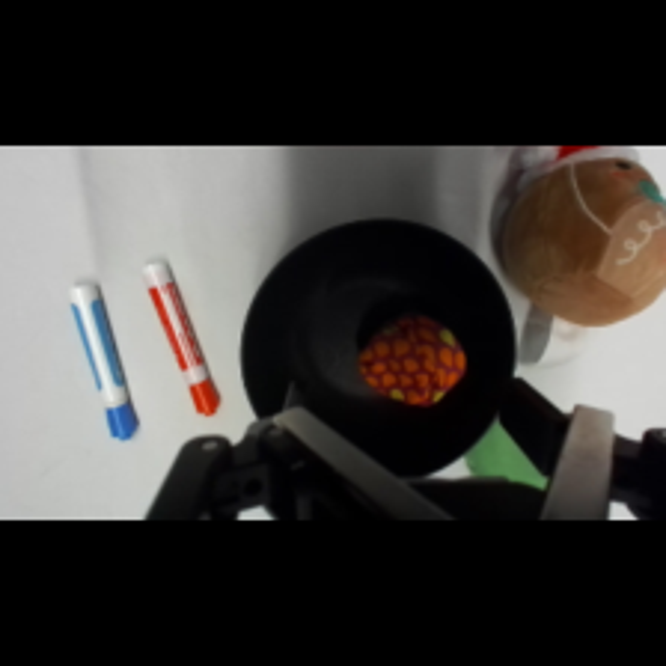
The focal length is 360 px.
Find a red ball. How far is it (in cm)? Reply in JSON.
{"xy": [411, 358], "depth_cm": 23.4}
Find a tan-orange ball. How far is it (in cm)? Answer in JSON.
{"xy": [584, 239], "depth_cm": 20.8}
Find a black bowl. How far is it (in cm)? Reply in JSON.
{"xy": [298, 319], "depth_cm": 27.5}
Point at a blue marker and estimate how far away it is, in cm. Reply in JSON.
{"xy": [105, 361], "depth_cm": 27.3}
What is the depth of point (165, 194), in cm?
26.5
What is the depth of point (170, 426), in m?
0.298
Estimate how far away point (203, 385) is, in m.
0.281
